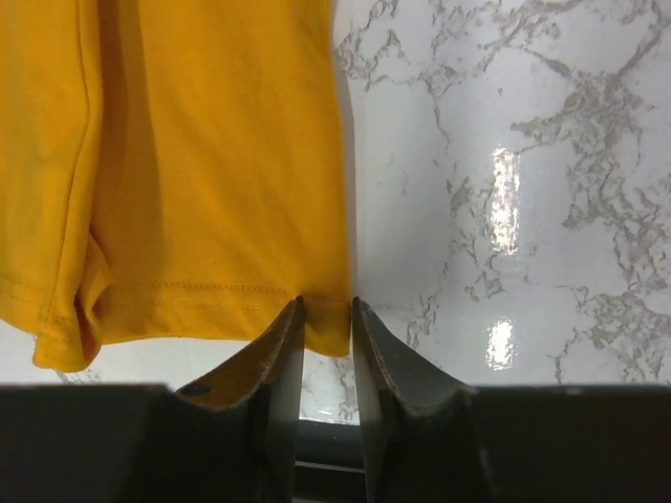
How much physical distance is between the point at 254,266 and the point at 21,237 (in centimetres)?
9.9

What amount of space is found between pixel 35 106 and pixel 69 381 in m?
0.130

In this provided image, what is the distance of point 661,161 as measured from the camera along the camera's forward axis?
0.387ft

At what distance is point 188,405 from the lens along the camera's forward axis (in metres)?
0.041

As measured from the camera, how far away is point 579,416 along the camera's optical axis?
0.107 feet

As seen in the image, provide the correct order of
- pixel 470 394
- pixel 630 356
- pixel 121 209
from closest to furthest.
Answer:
1. pixel 470 394
2. pixel 630 356
3. pixel 121 209

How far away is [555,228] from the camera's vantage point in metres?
0.129

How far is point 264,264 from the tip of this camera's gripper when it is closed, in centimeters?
2.8

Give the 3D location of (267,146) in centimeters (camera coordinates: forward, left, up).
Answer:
(13.9, 2.2, 3.6)

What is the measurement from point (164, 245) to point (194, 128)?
0.046 metres

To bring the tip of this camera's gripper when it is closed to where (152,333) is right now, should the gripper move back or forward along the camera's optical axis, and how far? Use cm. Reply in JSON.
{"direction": "forward", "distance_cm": 2.0}

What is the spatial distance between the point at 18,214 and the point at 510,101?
0.187m

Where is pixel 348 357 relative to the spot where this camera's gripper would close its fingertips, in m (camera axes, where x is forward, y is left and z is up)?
(0.010, -0.008, -0.020)

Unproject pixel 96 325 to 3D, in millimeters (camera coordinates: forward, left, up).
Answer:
(162, 94, -29)

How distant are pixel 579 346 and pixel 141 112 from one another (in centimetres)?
17.3

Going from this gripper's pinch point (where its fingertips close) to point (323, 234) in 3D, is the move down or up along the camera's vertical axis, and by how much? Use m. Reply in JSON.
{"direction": "up", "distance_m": 0.027}

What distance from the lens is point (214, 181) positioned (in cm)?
14.6

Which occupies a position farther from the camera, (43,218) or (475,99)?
(43,218)

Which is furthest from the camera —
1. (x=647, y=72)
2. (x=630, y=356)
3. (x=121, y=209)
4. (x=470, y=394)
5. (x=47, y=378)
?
(x=47, y=378)

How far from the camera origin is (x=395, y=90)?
0.130m

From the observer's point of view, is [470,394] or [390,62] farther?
[390,62]

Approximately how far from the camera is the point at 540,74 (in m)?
0.120

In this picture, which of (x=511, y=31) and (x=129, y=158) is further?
(x=129, y=158)

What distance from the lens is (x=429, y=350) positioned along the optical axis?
0.150m

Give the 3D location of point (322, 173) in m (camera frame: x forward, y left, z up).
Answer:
(0.137, 0.004, 0.026)

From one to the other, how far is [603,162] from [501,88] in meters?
0.038

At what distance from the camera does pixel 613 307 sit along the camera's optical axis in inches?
5.17
